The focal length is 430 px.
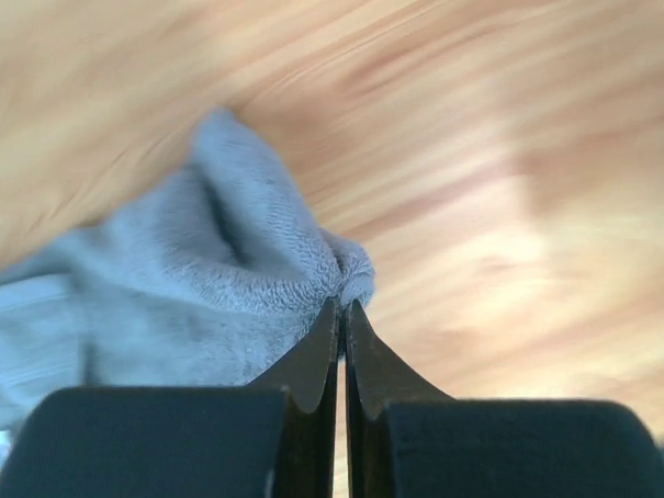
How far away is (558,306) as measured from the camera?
32.5 cm

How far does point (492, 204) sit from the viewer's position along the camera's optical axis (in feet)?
1.01

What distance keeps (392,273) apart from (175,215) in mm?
158

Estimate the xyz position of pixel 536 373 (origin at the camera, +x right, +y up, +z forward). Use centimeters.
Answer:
(16.6, -10.1, 33.9)

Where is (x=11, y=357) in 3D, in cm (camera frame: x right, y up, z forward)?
(-24.6, -8.3, 33.3)

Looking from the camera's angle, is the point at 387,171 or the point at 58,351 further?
the point at 58,351

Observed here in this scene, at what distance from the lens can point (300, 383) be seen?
76 mm

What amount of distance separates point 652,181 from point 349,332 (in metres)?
0.31

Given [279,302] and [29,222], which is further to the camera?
[29,222]

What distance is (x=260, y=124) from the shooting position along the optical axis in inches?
11.78

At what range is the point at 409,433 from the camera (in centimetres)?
3.1

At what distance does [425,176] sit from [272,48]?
0.14 metres

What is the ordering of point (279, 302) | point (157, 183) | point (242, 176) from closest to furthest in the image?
point (279, 302) < point (242, 176) < point (157, 183)

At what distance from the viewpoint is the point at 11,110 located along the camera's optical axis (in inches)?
11.94

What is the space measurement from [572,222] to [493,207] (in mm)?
61

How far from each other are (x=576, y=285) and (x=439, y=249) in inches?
4.38

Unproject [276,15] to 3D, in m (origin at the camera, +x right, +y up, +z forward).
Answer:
(-0.037, 0.154, 0.282)

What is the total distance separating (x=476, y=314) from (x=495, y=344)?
0.03 metres

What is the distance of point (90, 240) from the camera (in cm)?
31.2

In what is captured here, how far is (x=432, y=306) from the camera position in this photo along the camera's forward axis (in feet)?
1.08

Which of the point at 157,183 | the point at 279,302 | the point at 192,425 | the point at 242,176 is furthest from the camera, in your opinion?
the point at 157,183

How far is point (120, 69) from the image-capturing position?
29.4 centimetres

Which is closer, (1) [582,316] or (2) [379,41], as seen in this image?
(2) [379,41]
